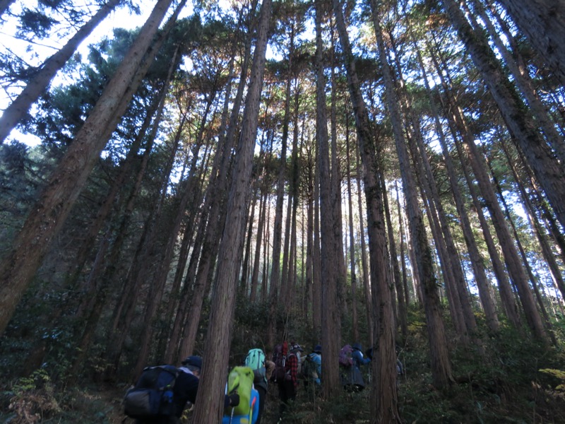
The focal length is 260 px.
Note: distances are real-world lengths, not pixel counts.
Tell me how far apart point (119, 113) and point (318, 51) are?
7.28m

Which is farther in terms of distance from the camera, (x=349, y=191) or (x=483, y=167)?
(x=349, y=191)

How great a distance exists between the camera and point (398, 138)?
23.9 ft

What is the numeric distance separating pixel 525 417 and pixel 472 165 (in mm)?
9499

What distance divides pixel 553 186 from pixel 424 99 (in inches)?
493

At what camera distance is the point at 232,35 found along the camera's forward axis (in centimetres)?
1225

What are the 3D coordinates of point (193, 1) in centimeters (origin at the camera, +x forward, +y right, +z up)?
(1189, -406, 961)

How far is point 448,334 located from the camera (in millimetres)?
11555

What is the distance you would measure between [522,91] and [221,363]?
36.1 feet

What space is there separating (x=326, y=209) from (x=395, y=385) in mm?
4668

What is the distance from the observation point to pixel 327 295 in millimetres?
6734

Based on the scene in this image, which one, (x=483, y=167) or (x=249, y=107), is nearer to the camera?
(x=249, y=107)

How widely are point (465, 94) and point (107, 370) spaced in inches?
773

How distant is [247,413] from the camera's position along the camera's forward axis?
3297 mm

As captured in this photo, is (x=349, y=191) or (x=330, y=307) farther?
(x=349, y=191)

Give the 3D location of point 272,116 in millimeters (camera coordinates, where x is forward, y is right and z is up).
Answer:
(16344, -644, 6018)

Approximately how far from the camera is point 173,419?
267 centimetres

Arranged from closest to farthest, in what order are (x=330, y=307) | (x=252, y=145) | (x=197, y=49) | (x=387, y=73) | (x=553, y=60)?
(x=553, y=60) < (x=252, y=145) < (x=330, y=307) < (x=387, y=73) < (x=197, y=49)

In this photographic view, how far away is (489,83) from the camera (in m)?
5.43

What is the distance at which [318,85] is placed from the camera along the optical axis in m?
9.18

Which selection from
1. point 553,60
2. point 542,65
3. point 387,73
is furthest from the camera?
point 542,65

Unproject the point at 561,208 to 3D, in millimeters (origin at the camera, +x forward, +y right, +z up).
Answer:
(3723, 3991, 56)

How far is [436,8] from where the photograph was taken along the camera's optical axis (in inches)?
437
